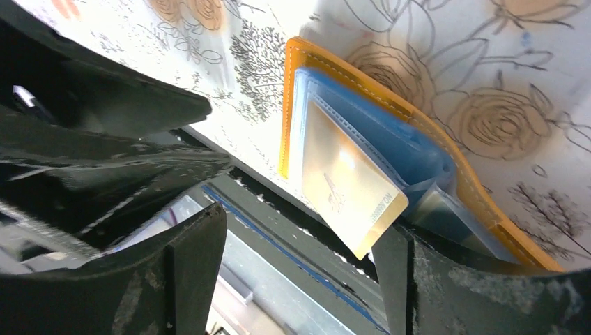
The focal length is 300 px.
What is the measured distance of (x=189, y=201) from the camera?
415 mm

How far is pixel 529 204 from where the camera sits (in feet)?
0.347

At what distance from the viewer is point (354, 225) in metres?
0.129

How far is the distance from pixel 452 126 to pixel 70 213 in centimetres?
15.8

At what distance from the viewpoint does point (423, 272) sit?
0.276 feet

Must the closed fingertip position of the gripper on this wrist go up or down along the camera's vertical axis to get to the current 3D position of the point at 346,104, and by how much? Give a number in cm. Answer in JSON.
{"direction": "up", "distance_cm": 4.3}

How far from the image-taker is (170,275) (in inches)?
3.35

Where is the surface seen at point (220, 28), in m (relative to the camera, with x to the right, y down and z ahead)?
(-0.041, -0.075, 0.158)

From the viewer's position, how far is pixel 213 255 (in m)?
0.126

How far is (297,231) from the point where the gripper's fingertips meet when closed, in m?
0.104

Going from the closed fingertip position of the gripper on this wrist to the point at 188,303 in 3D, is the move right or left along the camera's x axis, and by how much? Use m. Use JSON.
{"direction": "left", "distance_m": 0.035}

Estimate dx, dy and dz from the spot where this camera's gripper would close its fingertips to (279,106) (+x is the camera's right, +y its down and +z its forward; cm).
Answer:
(-0.9, -5.4, 1.6)

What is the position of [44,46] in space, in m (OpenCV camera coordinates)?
(-0.108, -0.053, 0.127)

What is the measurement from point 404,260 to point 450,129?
0.050 m

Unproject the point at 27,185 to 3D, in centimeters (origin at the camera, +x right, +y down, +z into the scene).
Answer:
(-10.0, 0.6, 11.0)

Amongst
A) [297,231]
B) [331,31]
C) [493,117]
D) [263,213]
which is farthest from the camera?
[263,213]

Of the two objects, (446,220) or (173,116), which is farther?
(173,116)

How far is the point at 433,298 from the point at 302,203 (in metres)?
0.152

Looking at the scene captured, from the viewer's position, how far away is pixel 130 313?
0.066 m

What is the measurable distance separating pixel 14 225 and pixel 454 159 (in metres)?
0.165

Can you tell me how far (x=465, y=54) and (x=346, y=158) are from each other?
5.1 centimetres

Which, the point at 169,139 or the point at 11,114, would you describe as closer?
the point at 11,114

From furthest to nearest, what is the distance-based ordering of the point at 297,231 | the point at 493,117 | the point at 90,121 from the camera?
the point at 297,231 > the point at 90,121 > the point at 493,117

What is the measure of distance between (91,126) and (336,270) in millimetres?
196

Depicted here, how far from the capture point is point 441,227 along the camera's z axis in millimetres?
101

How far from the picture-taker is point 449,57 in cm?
9.4
